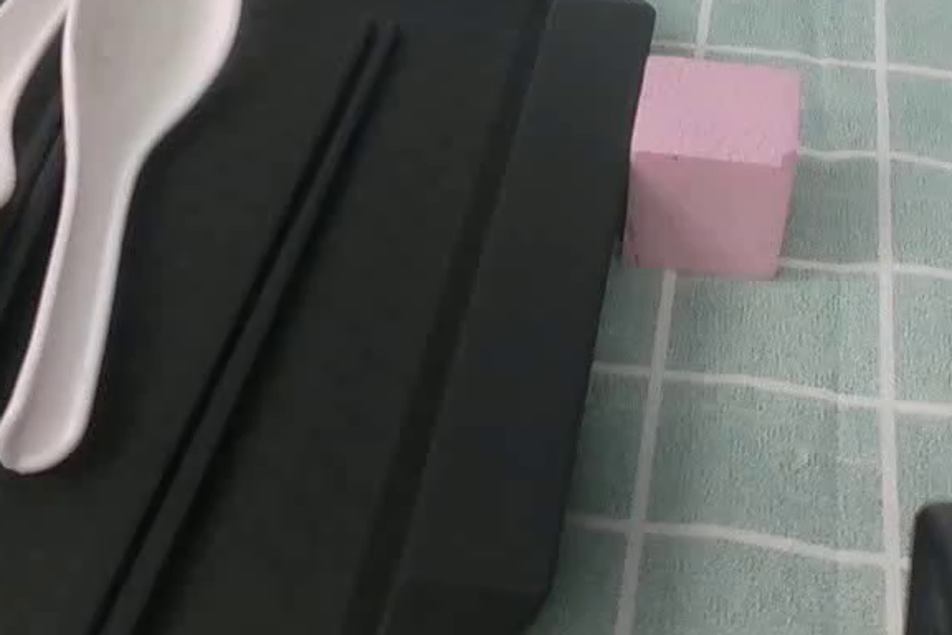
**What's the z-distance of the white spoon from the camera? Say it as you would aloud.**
Thirty-three centimetres

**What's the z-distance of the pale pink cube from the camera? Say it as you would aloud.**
Thirty-one centimetres

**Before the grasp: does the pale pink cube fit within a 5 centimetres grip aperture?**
Yep

